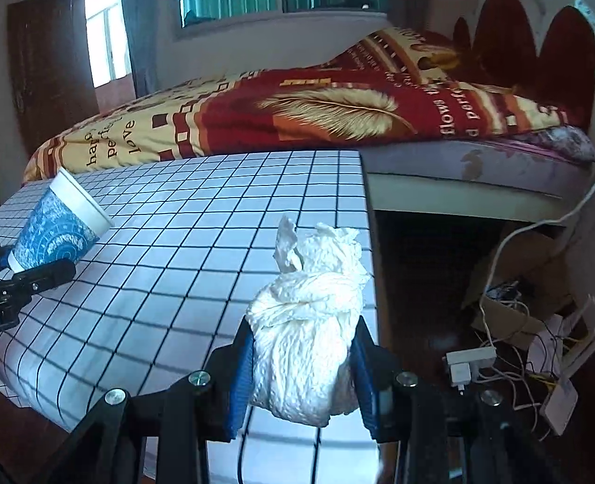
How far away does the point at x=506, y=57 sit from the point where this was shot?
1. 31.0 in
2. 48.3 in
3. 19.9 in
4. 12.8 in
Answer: 1
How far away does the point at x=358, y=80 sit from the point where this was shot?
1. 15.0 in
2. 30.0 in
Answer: 2
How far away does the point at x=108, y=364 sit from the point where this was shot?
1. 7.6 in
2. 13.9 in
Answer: 1
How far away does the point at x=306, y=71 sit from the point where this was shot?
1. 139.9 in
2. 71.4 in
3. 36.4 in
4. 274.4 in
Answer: 3
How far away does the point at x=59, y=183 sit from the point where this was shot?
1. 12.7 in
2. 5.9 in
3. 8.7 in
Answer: 2
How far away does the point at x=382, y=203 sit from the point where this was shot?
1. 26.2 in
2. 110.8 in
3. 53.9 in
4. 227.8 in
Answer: 1
